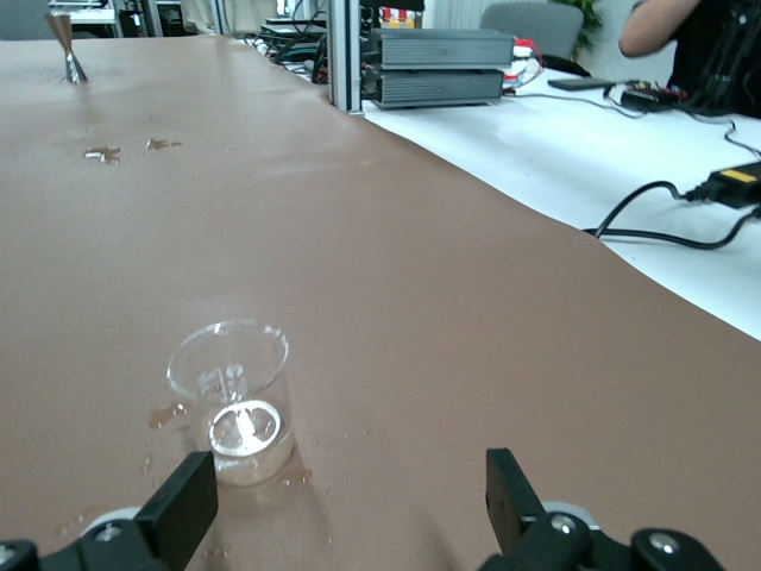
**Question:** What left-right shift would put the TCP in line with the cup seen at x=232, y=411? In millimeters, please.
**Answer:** 66 left

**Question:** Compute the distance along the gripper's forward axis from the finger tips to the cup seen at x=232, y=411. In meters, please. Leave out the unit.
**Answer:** 0.071

